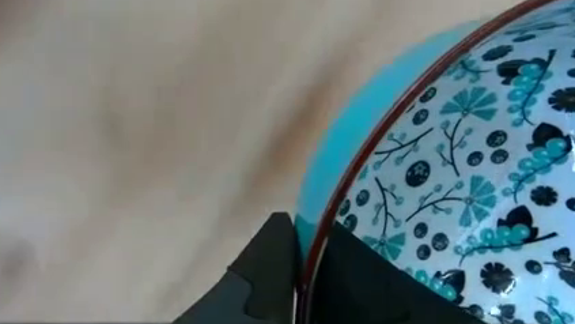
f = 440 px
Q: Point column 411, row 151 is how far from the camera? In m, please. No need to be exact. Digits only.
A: 0.13
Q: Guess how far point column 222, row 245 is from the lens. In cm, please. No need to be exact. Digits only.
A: 17
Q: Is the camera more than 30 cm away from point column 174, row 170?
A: No
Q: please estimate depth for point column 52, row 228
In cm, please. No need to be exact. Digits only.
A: 14
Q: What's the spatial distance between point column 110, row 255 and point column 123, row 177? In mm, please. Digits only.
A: 30
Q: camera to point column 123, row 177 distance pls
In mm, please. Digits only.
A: 150
